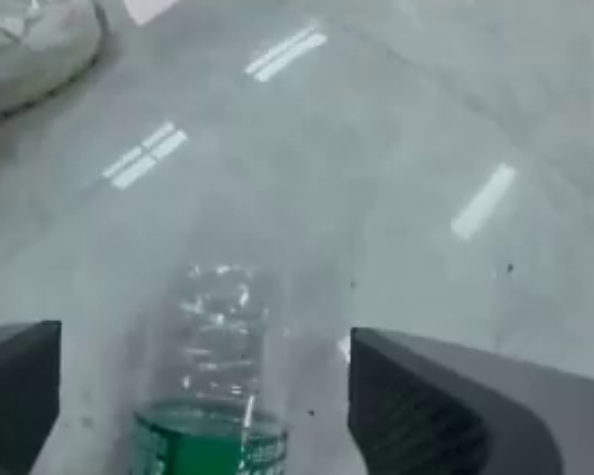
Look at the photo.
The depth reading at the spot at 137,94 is 294 mm.
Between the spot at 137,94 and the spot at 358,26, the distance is 248 mm.
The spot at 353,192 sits 275 mm from the camera.
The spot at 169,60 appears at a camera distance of 310 mm.
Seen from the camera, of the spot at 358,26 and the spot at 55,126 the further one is the spot at 358,26.
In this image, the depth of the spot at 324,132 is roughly 290 mm.
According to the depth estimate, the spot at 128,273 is 244 mm from the camera.
